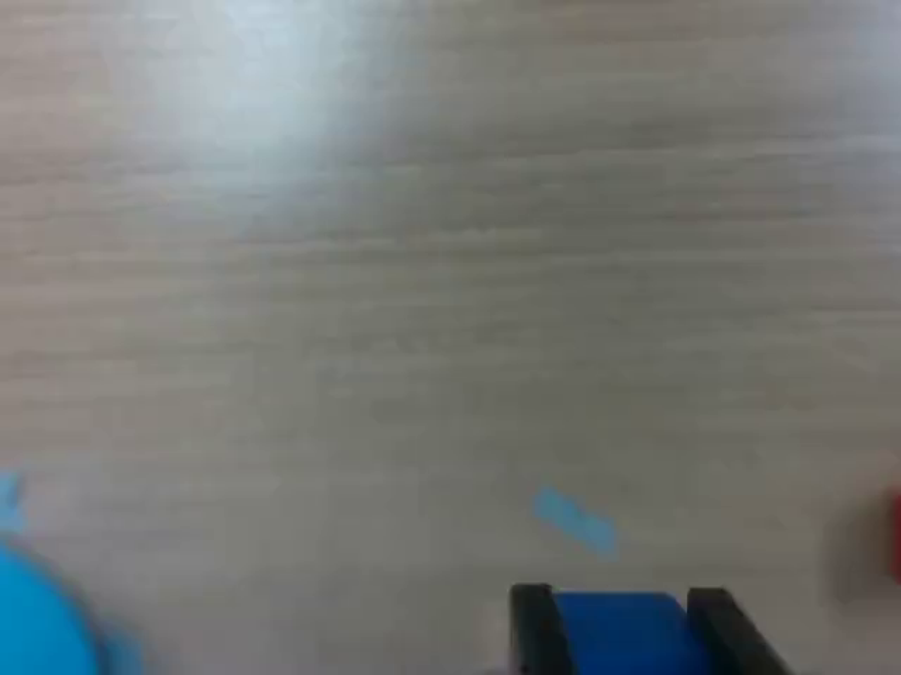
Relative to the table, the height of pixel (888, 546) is 0.0 centimetres.
